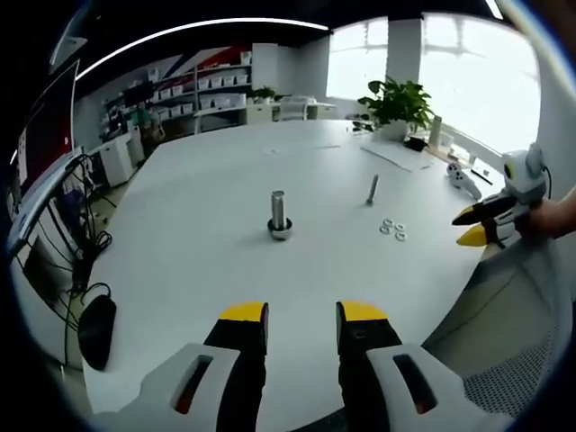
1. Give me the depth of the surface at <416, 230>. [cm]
Approx. 30.0 cm.
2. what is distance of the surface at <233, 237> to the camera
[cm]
Approx. 27.5 cm.
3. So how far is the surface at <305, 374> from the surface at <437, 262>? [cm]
Approx. 25.0 cm.
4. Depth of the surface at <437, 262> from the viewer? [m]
Approx. 0.239 m.
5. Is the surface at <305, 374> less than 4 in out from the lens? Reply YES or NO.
NO.
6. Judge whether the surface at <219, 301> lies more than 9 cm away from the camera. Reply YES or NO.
YES.
